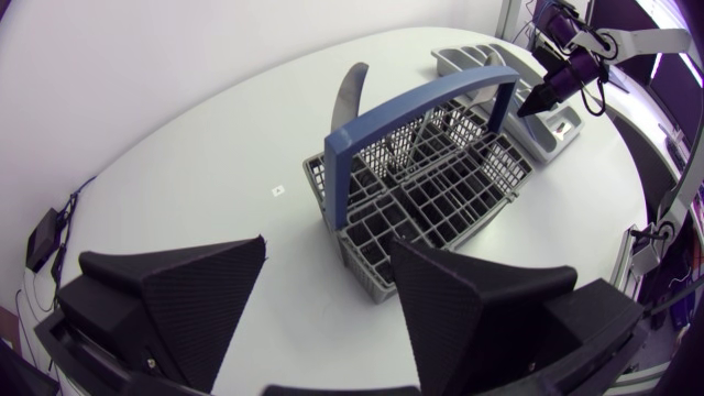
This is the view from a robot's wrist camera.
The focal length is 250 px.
**Question:** depth from camera for the basket @ [440, 186]
**Answer:** ~22.5 centimetres.

**Question:** depth from camera for pixel [179, 198]
**Answer:** ~38.0 centimetres.

**Question:** depth from camera for pixel [484, 299]
**Answer:** ~3.5 centimetres.

**Question:** depth from camera for pixel [191, 139]
**Answer:** ~47.0 centimetres.

**Question:** depth from camera for pixel [388, 34]
**Answer:** ~69.2 centimetres.

**Question:** depth from camera for pixel [195, 369]
**Answer:** ~4.7 centimetres.

**Question:** does pixel [362, 305] sit further than 20 centimetres away from the lens
**Answer:** Yes.

